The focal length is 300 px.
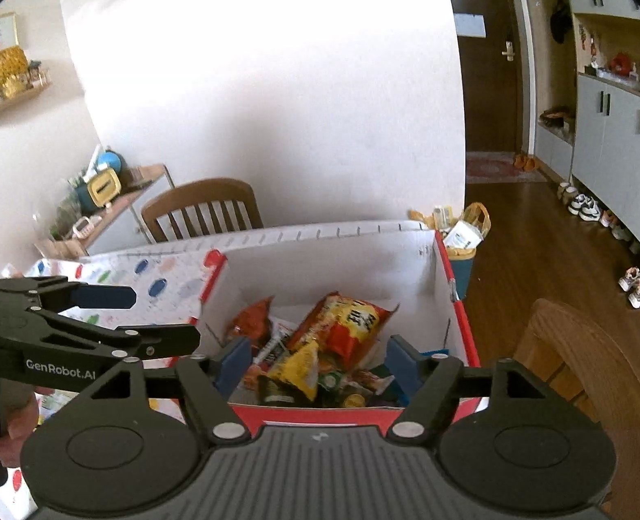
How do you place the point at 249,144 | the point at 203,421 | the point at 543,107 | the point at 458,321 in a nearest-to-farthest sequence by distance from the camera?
the point at 203,421
the point at 458,321
the point at 249,144
the point at 543,107

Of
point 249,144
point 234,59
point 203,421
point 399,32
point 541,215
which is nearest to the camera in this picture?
point 203,421

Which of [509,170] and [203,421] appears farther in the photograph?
[509,170]

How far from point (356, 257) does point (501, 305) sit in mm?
1168

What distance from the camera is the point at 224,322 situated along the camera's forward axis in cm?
37.0

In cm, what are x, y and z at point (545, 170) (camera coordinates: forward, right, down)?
(201.1, 193.4, -78.6)

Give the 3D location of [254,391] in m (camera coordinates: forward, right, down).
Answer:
(0.293, -0.068, 0.137)

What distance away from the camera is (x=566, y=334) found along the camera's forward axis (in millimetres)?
284

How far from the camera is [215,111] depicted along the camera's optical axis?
1.06 meters

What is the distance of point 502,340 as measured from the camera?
3.532ft

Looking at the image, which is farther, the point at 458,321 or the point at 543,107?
the point at 543,107

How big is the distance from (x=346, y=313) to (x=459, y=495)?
0.937ft

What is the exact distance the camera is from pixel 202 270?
0.56 m

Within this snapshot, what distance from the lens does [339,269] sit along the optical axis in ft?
1.27

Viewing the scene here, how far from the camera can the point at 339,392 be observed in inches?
11.07

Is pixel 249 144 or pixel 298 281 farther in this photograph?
pixel 249 144

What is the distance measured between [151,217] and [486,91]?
2686mm

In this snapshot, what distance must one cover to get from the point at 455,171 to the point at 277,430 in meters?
1.26

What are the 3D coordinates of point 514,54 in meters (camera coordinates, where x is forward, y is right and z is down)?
(1.782, 1.685, -1.795)

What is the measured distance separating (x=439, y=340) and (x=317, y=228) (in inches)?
12.99

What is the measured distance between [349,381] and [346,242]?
0.16 meters

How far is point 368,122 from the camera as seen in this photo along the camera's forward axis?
41.13 inches

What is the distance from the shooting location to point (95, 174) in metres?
1.00
